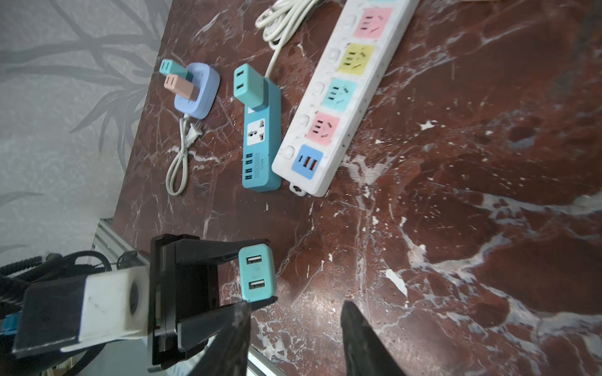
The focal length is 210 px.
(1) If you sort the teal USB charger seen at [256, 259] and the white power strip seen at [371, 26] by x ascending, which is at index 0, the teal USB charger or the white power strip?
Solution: the teal USB charger
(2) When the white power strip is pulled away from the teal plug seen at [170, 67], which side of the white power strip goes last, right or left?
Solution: left
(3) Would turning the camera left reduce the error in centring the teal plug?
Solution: yes
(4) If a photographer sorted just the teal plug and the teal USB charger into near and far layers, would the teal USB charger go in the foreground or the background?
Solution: the foreground
